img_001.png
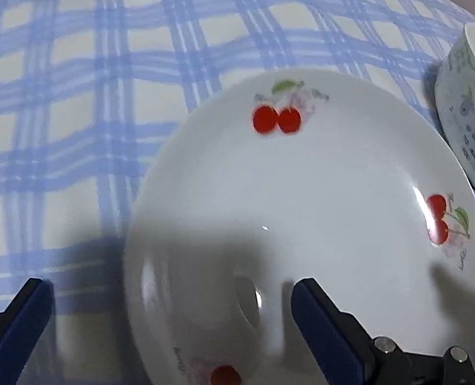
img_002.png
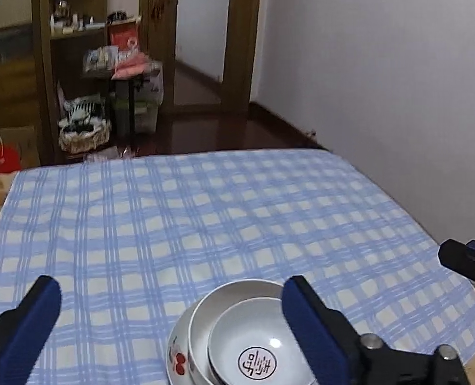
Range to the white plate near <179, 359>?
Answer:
approximately 28.6 cm
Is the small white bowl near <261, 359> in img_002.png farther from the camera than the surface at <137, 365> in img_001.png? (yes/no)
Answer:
yes
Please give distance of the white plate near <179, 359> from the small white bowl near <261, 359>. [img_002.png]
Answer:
approximately 8.7 cm
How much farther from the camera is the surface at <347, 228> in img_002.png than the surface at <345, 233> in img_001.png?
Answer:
41.6 cm
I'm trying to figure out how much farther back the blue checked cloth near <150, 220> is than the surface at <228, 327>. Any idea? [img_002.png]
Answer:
approximately 20.4 cm
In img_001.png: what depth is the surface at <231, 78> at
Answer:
approximately 16.2 cm
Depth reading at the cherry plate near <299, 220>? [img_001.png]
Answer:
approximately 14.0 cm
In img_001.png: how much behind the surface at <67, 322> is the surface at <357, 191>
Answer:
approximately 5.1 cm
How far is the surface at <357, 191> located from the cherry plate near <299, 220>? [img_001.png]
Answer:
approximately 3.9 cm
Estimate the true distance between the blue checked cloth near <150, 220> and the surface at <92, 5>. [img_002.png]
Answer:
approximately 145.8 cm
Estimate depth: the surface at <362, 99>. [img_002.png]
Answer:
approximately 151.1 cm
